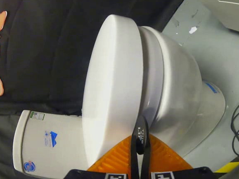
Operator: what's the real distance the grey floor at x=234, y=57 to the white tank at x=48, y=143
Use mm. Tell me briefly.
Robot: Best guess: 834 mm.
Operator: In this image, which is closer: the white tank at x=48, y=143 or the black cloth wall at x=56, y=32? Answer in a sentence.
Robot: Pretty sure it's the white tank.
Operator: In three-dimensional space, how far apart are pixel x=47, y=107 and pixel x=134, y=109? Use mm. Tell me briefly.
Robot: About 1293 mm.
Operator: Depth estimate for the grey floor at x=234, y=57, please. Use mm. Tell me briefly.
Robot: 376 mm or so.
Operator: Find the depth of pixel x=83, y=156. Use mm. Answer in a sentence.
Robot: That's 439 mm.
